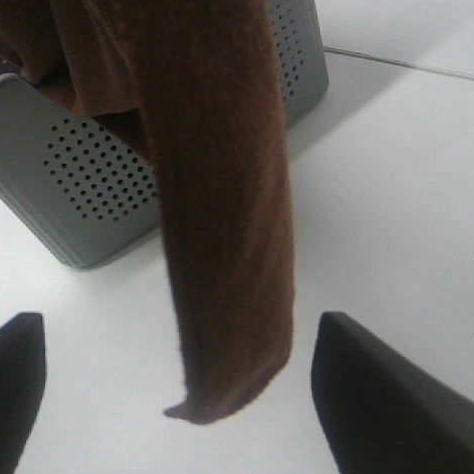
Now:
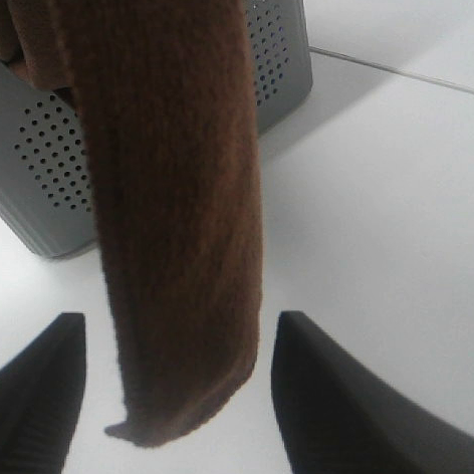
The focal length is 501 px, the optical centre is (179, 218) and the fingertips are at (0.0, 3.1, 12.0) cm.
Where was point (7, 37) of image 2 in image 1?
[38, 61]
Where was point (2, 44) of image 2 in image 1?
[32, 68]
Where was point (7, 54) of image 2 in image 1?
[36, 77]
